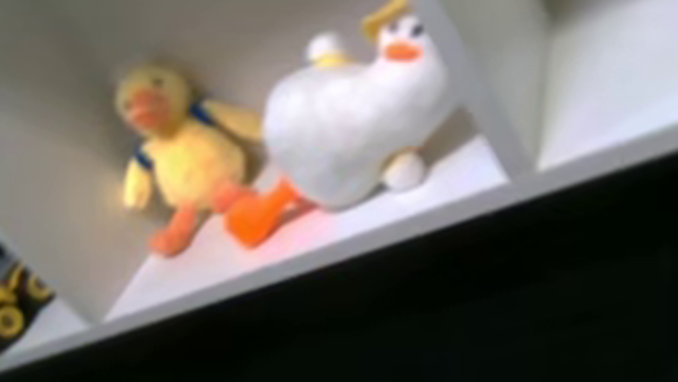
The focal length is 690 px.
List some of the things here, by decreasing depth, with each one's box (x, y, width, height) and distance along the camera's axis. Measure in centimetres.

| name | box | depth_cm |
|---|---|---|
| yellow plush duck | [117, 65, 146, 192] | 47.0 |
| white shelf | [106, 132, 401, 198] | 42.0 |

